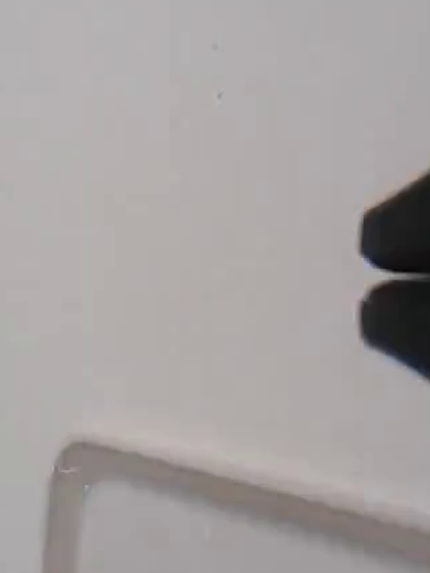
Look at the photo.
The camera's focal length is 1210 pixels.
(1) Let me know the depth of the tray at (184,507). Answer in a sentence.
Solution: I'd say 445 millimetres.
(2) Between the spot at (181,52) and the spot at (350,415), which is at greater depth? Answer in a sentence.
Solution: The farther one is the spot at (181,52).
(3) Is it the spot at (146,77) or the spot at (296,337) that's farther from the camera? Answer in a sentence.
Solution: The spot at (146,77), it's more distant.
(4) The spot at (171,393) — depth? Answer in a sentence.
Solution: The spot at (171,393) sits about 460 millimetres away.
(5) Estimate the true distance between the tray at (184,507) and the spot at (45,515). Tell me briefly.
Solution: Straight line: 98 millimetres.
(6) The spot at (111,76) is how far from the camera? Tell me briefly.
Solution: 527 millimetres.
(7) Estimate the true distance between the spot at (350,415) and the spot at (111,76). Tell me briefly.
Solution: Roughly 217 millimetres in a straight line.
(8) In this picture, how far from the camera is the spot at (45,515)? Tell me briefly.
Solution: 518 millimetres.
